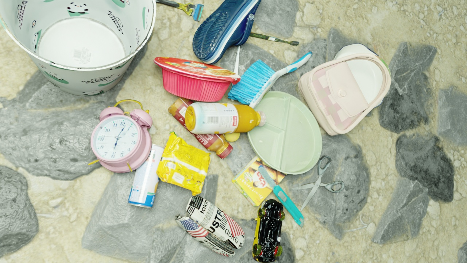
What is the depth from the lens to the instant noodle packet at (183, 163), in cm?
74.6
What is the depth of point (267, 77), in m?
0.855
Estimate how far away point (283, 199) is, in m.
0.835
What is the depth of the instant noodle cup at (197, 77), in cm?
75.3
